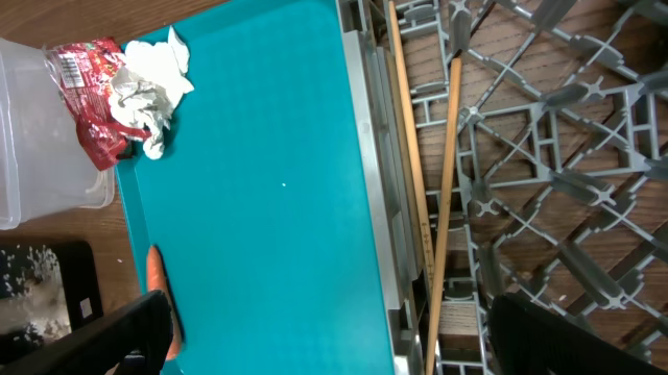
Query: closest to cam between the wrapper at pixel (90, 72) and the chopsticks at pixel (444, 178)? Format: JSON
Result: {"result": "chopsticks"}
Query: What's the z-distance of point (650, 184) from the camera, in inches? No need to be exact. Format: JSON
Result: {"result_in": 9}
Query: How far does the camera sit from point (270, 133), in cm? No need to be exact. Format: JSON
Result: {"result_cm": 32}
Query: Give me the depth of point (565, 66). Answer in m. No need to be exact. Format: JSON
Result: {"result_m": 0.23}
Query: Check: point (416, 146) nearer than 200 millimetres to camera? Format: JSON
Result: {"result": false}
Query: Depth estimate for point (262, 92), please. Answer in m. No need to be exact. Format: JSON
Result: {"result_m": 0.32}
